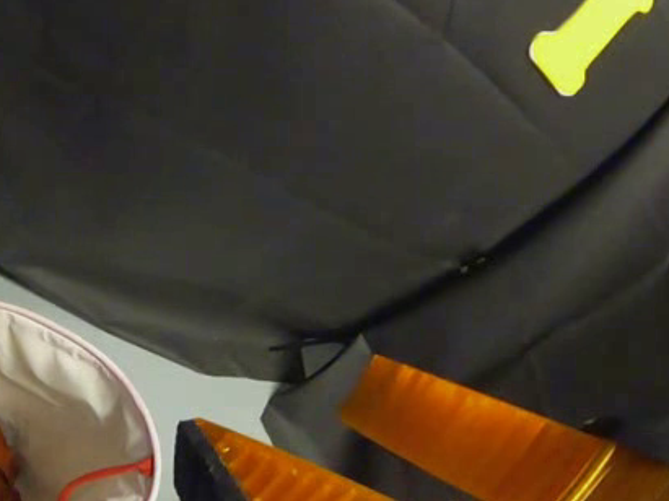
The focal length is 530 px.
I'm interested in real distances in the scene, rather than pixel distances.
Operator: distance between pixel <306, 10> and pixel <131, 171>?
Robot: About 40.6 cm.
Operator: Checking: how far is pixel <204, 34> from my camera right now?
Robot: About 58.7 cm.
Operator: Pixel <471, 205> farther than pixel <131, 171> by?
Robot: About 15.4 cm.
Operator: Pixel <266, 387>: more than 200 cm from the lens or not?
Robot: No.
